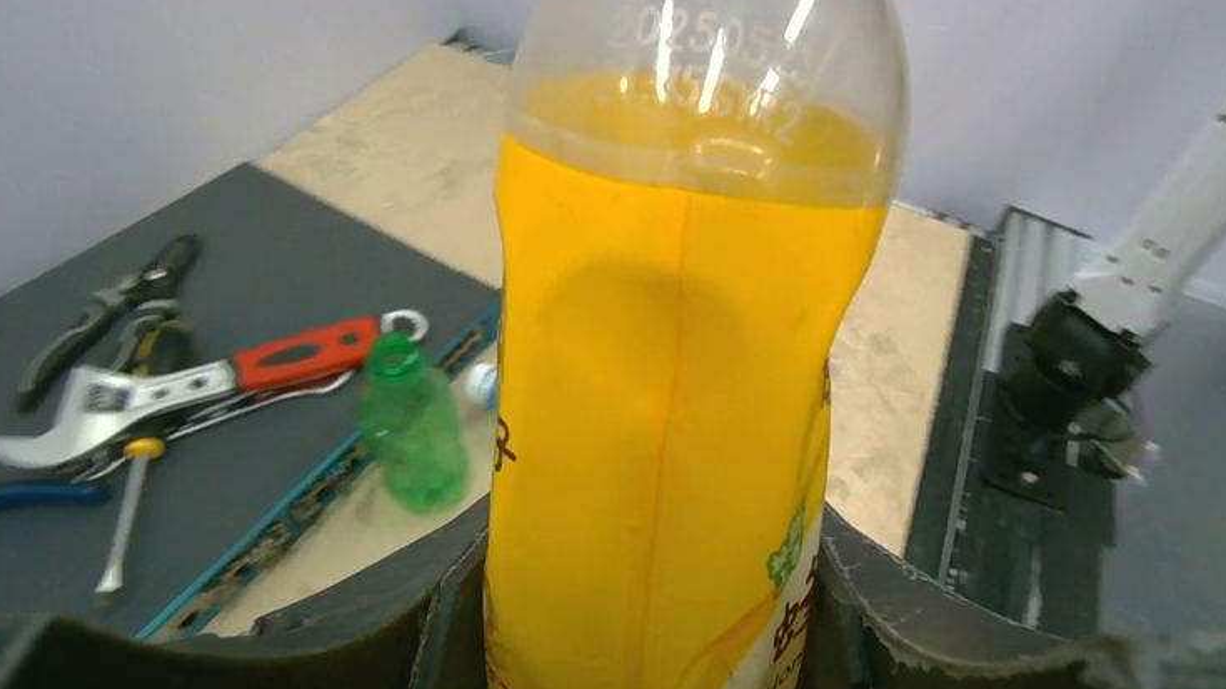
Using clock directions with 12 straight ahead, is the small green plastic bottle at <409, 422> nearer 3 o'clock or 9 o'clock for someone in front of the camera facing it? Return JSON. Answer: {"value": "3 o'clock"}
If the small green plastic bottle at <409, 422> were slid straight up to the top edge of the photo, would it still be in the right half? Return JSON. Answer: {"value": "no"}
